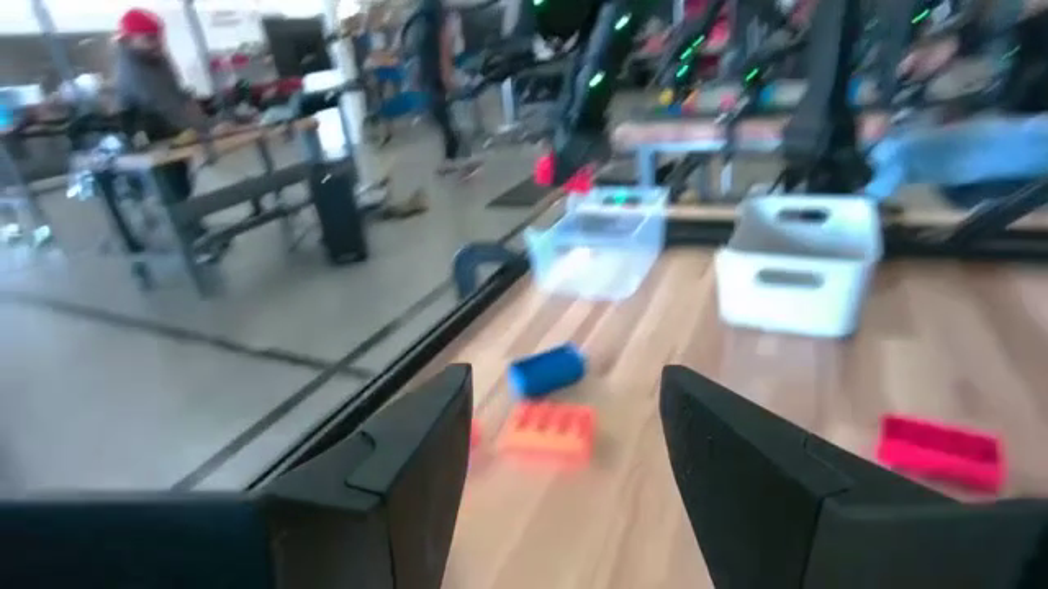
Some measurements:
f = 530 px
The distance of the red block @ (944,452) from the orange block @ (547,432) is about 259 millimetres.
To grasp the orange block @ (547,432), the gripper must open about 42 millimetres.
The length of the orange block @ (547,432) is about 68 millimetres.
